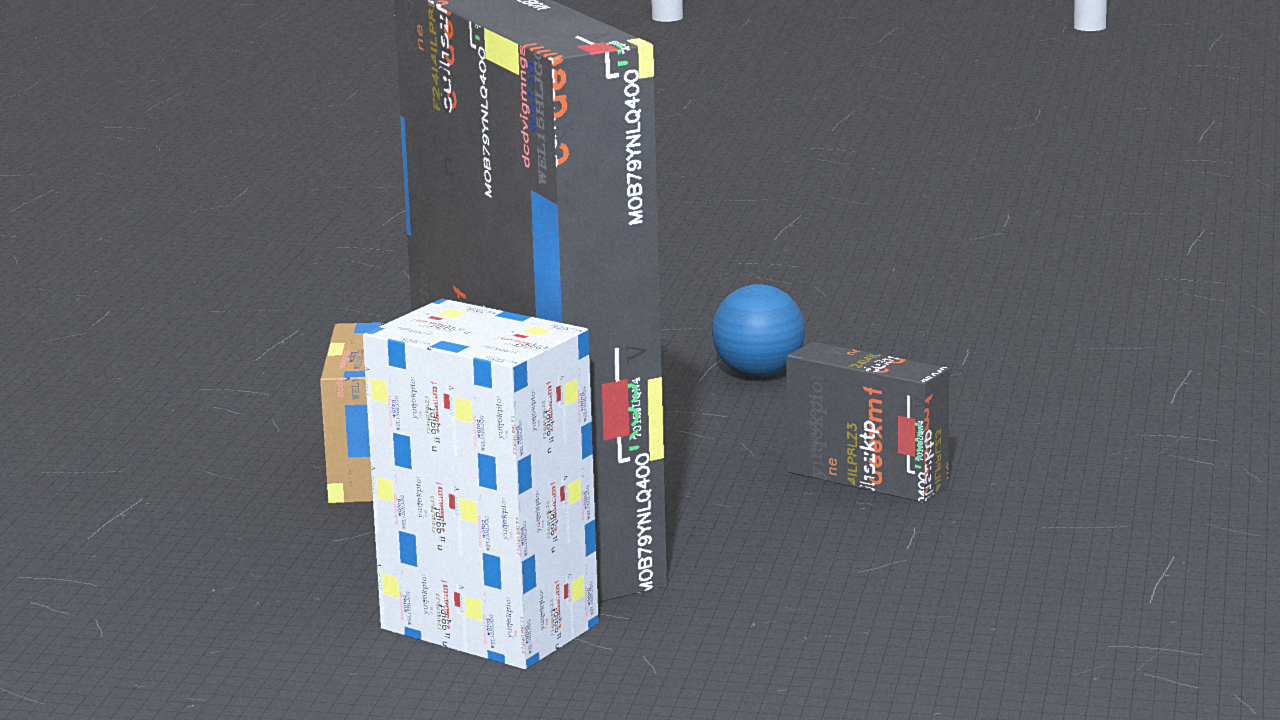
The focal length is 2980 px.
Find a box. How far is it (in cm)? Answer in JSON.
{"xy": [868, 421], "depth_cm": 163.2}
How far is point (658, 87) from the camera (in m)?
2.475
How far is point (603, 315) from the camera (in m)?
1.467
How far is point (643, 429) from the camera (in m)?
1.498
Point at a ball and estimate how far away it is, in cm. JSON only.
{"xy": [757, 330], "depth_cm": 178.6}
